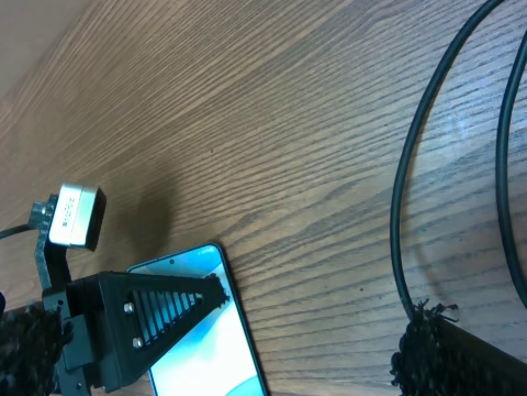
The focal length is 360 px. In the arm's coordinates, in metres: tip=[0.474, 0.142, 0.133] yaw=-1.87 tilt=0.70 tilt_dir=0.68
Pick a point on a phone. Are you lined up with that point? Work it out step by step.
Phone: at (210, 366)
Where the gripper would land if lowered vertically: (373, 244)
Gap right in the image ≈ -0.119 m
Gap up in the image ≈ -0.110 m
Image right, in the arm's axes = (cos(yaw), sin(yaw)) = (cos(-1.87), sin(-1.87)) = (-0.295, -0.956)
Image up, in the arm's axes = (-sin(yaw), cos(yaw)) = (0.956, -0.295)
Move = gap right × image right + gap up × image up = -0.119 × (-0.295, -0.956) + (-0.110) × (0.956, -0.295) = (-0.070, 0.146) m
New position = tip + move = (0.474, 0.142) + (-0.070, 0.146) = (0.404, 0.288) m
Distance to move = √((-0.070)² + 0.146²) = 0.162 m
Lined up (within 0.02 m)? 0.162 ≥ 0.02, so no
